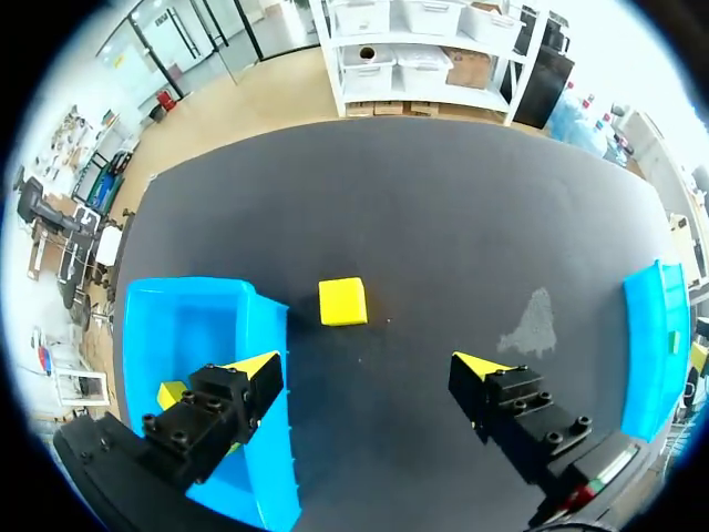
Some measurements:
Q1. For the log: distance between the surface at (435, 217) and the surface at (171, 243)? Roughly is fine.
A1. 32 centimetres

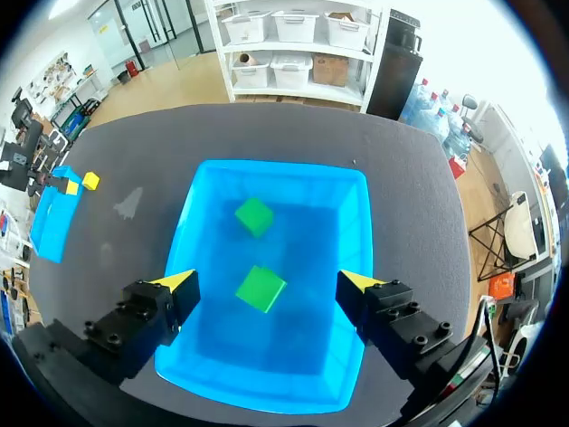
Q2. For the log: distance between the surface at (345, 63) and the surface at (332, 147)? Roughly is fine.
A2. 131 centimetres

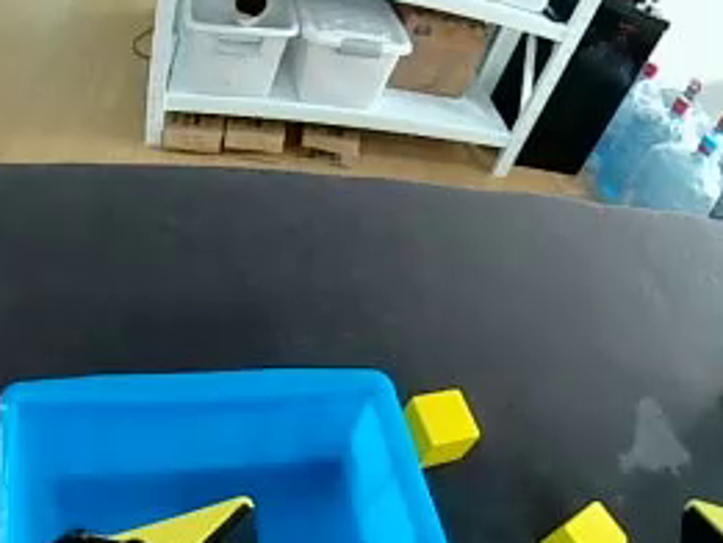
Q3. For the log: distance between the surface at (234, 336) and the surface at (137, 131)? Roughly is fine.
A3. 145 centimetres

